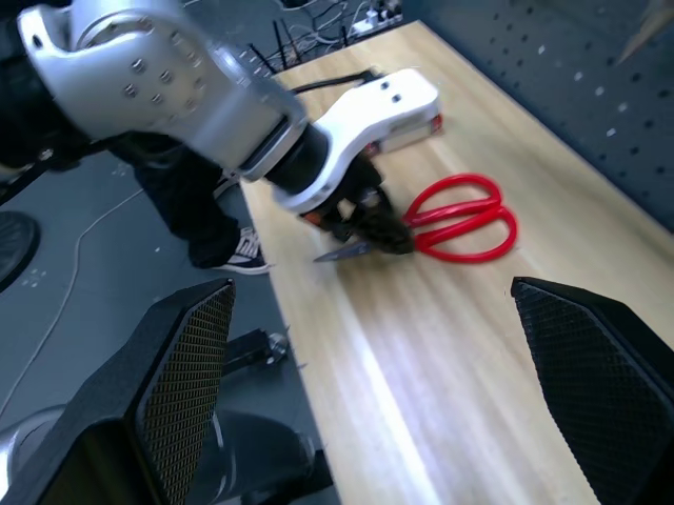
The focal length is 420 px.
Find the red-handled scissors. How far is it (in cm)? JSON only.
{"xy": [486, 210], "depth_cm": 33.4}
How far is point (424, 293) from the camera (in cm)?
30.9
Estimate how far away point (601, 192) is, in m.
0.325
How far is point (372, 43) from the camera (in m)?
0.529
